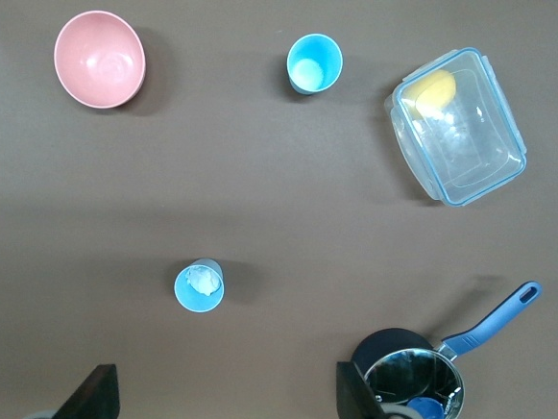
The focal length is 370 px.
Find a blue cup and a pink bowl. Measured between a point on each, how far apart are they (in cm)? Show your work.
Blue cup: pixel (315, 57), depth ≈ 56.4 cm
Pink bowl: pixel (100, 60), depth ≈ 57.4 cm
Offset across the image ≈ 33.3 cm
Depth offset = 57.4 - 56.4 = 1.0 cm
Total distance = √(offset across the image² + depth offset²) = √(33.3² + 1.0²) = 33.3 cm
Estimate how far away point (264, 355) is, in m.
0.68
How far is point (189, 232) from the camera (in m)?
0.64
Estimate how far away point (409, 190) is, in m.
0.62
